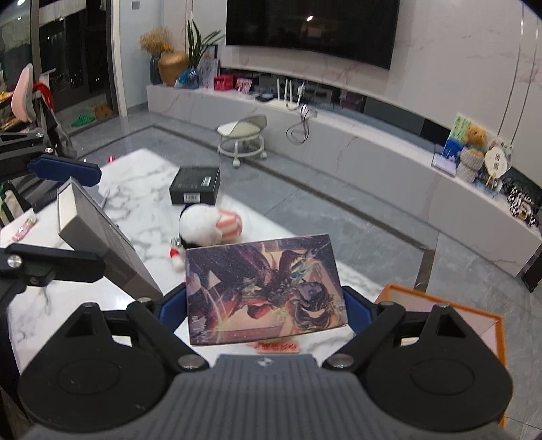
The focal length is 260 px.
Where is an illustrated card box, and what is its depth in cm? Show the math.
Position in the image: (266, 288)
Edges: (186, 299), (339, 281)
Size in pixels = sqrt((339 - 186)**2 + (299 - 281)**2) = 154 px
Physical size ~ 7.4 cm
Distance from the camera = focal length * physical size / size in pixels = 260 * 7.4 / 154 = 12.5 cm
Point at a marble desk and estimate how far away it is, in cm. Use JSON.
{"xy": [136, 183], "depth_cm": 62.1}
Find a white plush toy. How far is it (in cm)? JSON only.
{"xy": [203, 225], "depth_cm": 42.2}
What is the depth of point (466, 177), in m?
1.018
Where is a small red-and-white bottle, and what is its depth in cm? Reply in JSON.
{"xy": [176, 259], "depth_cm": 42.2}
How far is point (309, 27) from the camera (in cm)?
115.6
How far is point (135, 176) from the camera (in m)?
0.641
